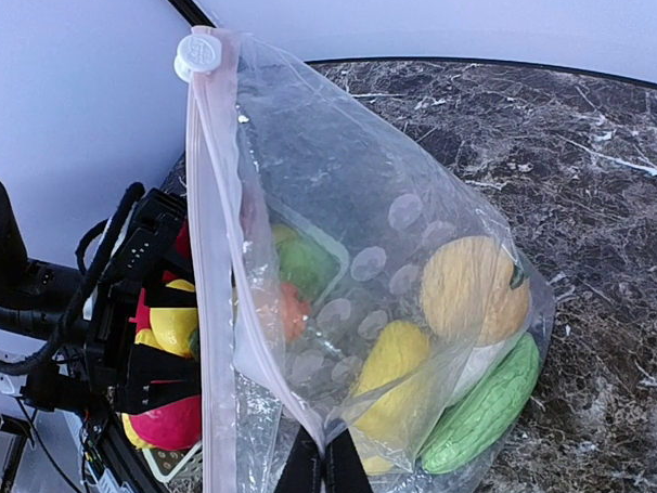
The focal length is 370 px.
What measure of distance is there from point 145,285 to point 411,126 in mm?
363

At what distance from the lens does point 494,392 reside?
238mm

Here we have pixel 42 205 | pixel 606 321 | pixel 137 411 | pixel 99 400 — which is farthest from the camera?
pixel 42 205

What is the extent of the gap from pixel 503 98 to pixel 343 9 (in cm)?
30.4

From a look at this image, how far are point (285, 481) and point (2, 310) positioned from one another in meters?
0.231

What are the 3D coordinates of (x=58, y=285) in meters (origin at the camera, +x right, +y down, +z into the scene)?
(-0.177, 0.026, 0.198)

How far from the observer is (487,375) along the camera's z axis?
0.242 metres

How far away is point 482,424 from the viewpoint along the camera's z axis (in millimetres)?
234

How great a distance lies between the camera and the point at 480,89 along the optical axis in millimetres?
428

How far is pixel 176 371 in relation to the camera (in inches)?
8.57

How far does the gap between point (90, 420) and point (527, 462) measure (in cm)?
62.7

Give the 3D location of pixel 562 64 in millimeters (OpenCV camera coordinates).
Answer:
(320, -248, 396)

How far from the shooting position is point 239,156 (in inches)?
3.73

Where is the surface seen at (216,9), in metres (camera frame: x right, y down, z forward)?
(-0.237, -0.506, 0.656)

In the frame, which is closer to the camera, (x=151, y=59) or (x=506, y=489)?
(x=506, y=489)

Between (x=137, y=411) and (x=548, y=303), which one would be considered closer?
(x=137, y=411)

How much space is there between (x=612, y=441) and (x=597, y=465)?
0.86 inches

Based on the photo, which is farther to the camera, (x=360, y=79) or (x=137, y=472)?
(x=360, y=79)

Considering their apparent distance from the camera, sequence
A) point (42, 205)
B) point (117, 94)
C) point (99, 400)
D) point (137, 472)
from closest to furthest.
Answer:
point (137, 472) < point (99, 400) < point (42, 205) < point (117, 94)

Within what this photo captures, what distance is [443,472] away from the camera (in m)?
0.239

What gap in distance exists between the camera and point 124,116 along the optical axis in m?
0.651

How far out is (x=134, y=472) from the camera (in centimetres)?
40.6

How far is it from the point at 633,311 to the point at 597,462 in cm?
12.9
